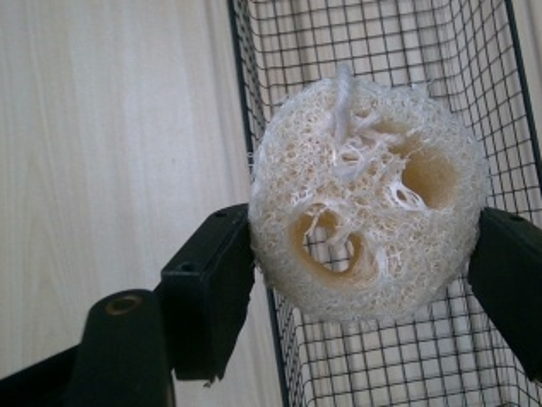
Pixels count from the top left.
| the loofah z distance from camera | 3in |
